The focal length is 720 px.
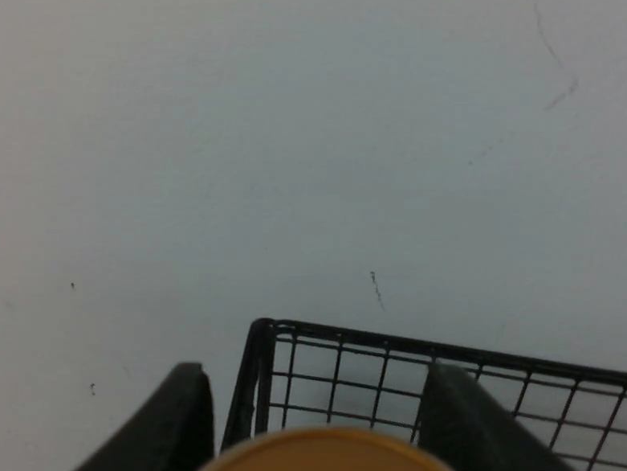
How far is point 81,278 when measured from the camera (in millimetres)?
237

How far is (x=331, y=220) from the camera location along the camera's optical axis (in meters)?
0.216

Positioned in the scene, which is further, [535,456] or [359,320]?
[359,320]

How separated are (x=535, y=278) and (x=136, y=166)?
123mm

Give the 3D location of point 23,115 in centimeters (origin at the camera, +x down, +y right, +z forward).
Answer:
(-3.5, -8.5, 21.1)

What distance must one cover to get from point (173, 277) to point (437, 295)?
8.4 cm

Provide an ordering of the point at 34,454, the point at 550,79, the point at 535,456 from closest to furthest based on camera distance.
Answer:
1. the point at 535,456
2. the point at 550,79
3. the point at 34,454

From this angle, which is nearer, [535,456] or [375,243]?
[535,456]

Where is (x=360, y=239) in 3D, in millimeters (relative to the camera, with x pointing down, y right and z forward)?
(1, 14, 218)

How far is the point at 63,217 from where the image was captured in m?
0.226

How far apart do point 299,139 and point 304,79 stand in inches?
0.68

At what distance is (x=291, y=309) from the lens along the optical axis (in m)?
0.233

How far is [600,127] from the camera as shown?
19.4cm

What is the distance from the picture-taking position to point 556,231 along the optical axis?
0.210 metres

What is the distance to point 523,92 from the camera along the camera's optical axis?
7.55 inches

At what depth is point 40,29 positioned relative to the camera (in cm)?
19.9

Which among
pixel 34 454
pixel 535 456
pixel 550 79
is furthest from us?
pixel 34 454

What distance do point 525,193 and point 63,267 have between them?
146mm

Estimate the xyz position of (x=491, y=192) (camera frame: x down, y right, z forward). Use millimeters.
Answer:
(-12, 50, 206)

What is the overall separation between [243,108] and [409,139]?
0.154 feet

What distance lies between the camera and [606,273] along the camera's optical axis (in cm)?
21.4

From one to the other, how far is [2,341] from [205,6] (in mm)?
143

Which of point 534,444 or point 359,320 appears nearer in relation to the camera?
point 534,444
